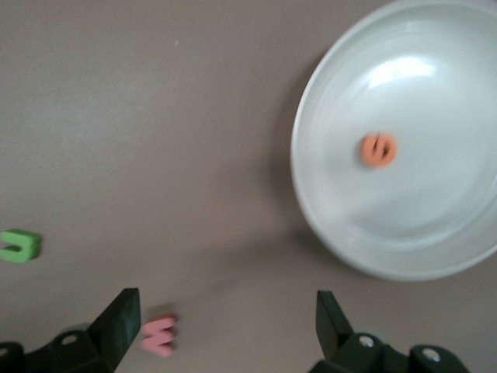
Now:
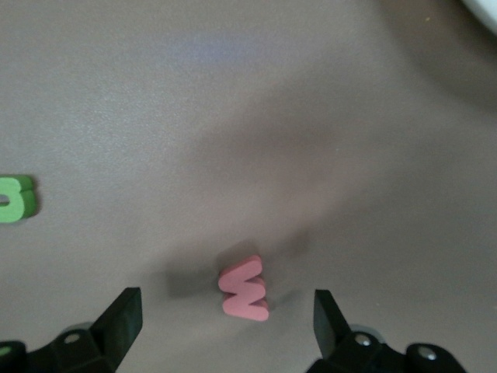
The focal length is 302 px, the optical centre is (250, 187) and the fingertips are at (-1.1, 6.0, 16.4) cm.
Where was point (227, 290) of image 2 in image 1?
[146, 334]
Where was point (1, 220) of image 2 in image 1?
[13, 260]
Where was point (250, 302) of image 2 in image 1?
[158, 344]
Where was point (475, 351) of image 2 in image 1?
out of view
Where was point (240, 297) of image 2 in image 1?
[153, 339]
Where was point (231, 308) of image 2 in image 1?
[145, 345]
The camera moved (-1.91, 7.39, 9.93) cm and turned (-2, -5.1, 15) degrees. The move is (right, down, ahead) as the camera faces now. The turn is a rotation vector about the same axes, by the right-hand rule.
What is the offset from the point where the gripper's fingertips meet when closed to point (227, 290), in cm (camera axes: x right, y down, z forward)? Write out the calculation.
Match in image 1: (146, 334)
Lens distortion: small
Without the rotation = (146, 334) rotated by (2, 5.1, -15) degrees = (215, 336)
Parallax in y = 336 - 290 = 46 px
Pixels from centre = 336 - 187 = 149 px
Depth = (focal length · move down - pixels from centre · move ahead) / parallax = (302 · 7.39 - 149 · 9.93) / 46 = (2231.78 - 1479.57) / 46 = 752.21 / 46 = 16.4 cm
Right of the camera = (x - centre x) · depth / focal length = (227 - 250) · 16.4 / 302 = -1.2 cm
Down from the camera = (y - centre y) · depth / focal length = (290 - 187) · 16.4 / 302 = 5.6 cm
Offset = (right, down, depth) - fingertips = (-1.2, 5.6, 16.4) - (-1.1, 6.0, 16.4) = (-0.1, -0.4, 0.0) cm
Between the fingers? yes
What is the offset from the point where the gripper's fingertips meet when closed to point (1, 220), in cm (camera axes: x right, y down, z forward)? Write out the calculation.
Match in image 1: (13, 260)
Lens distortion: small
Without the rotation = (13, 260) rotated by (2, 5.1, -15) degrees = (79, 296)
Parallax in x = 79 - 1 = 78 px
Pixels from centre = 79 - 250 = -171 px
Depth = (focal length · move right - pixels from centre · move ahead) / parallax = (302 · (-1.91) - (-171) · 9.93) / 78 = (-576.82 - (-1698.03)) / 78 = 1121.21 / 78 = 14.4 cm
Right of the camera ≈ -12.1 cm
Down from the camera ≈ 1.6 cm
Offset = (right, down, depth) - fingertips = (-12.1, 1.6, 14.4) - (-1.1, 6.0, 16.4) = (-11.0, -4.4, -2.0) cm
Between the fingers? no
